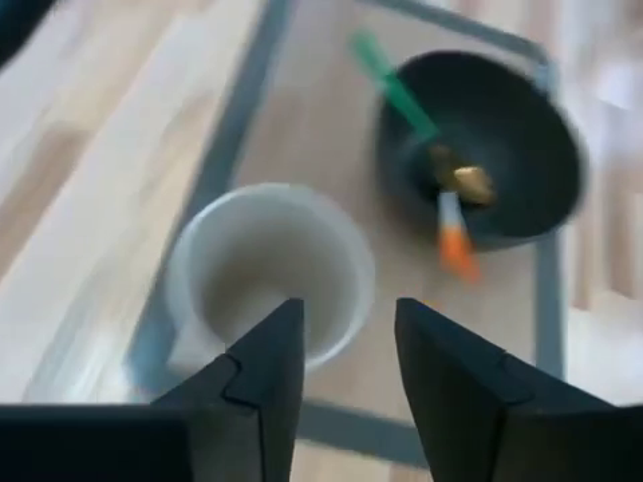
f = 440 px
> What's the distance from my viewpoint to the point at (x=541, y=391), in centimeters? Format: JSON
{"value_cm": 6.2}
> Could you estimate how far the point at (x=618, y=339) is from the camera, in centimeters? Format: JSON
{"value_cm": 35.0}
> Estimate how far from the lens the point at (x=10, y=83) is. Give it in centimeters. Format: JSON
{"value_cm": 31.7}
